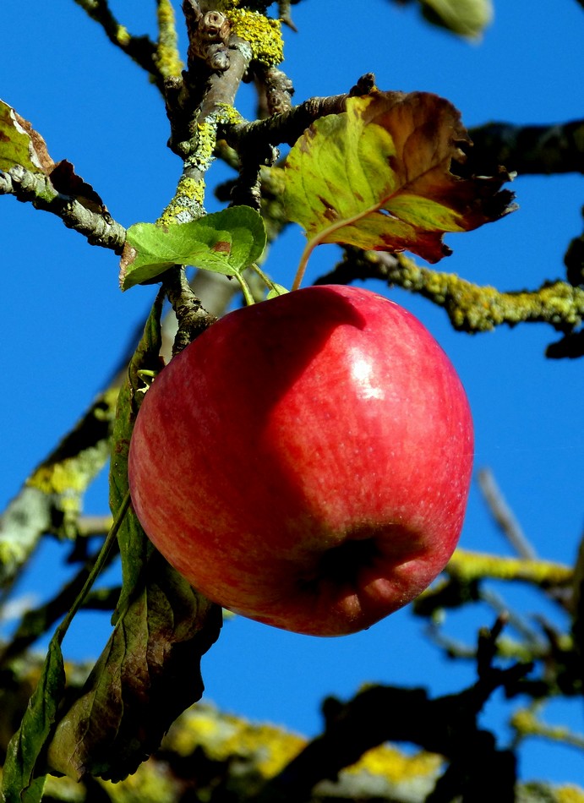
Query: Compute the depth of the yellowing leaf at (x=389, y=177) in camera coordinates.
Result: 272 mm
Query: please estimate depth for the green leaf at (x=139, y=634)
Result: 309 mm
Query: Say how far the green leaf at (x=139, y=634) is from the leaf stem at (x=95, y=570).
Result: 18 mm
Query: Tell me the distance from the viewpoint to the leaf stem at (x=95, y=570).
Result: 312 mm
